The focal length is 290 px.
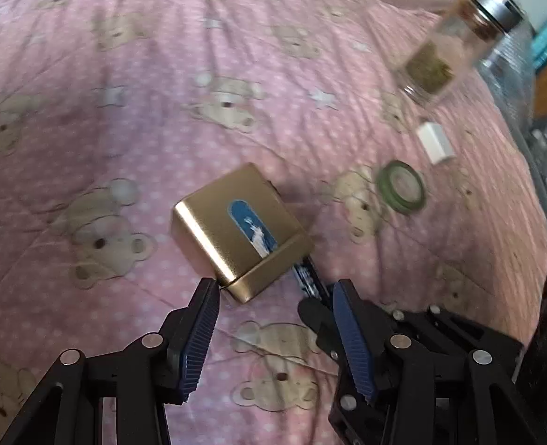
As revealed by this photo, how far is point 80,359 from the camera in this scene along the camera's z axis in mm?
64

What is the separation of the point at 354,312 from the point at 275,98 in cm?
18.1

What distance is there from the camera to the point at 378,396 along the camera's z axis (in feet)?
0.211

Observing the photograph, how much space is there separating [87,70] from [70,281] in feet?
0.520

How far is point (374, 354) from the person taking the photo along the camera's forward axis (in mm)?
73

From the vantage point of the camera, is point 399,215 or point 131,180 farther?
point 399,215

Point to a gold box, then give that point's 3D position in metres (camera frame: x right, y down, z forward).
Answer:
[240, 231], at (-0.014, 0.004, 0.127)

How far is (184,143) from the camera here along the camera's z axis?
0.177 metres

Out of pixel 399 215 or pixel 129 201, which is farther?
pixel 399 215

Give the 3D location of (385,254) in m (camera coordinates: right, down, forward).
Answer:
(0.084, 0.024, 0.204)

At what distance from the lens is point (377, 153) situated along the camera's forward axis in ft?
0.774

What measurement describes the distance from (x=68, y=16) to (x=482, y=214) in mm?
501

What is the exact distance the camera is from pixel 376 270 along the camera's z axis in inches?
7.68

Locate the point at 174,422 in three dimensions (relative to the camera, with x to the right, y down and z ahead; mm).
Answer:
(-53, 107, 121)

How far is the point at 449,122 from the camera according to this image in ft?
1.040

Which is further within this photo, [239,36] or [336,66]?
[336,66]

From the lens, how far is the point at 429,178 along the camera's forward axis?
0.838 ft

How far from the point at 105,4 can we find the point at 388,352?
0.351 metres
